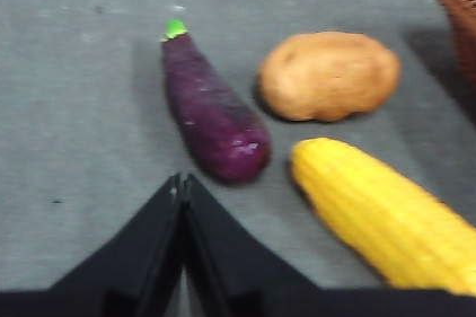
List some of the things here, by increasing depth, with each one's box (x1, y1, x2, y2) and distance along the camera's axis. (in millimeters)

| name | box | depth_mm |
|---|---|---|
| purple eggplant | [161, 19, 271, 183] | 282 |
| brown potato | [258, 32, 400, 121] | 331 |

